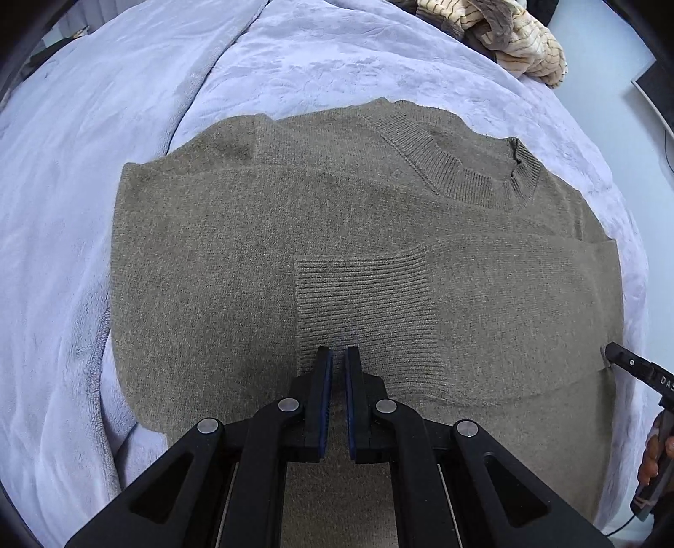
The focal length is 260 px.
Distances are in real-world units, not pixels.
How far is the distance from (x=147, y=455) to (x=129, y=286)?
9.6 cm

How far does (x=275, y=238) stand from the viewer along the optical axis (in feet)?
0.40

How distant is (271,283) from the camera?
120mm

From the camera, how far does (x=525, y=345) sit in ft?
0.46

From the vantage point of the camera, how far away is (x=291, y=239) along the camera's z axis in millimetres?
125

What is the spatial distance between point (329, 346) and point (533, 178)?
0.23m

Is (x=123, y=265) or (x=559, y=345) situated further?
(x=559, y=345)

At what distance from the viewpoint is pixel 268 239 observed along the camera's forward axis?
0.12 metres

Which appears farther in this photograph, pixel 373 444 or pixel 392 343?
pixel 392 343

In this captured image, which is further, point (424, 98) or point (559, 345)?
point (424, 98)

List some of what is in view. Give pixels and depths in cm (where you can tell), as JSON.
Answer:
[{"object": "sweater", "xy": [261, 261], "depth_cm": 12.0}, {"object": "ribbed cuff", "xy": [362, 304], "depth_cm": 12.7}, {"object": "lilac blanket", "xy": [105, 126]}]

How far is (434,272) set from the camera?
5.40 inches

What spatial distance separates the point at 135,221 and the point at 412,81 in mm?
242

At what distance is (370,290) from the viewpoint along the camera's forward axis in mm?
129

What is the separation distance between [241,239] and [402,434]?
4.25 inches

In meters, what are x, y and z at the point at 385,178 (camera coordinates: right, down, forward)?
(0.027, -0.065, 0.143)

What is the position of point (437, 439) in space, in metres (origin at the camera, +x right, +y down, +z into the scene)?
(0.030, 0.046, 0.066)

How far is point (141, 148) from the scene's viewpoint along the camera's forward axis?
0.422 feet
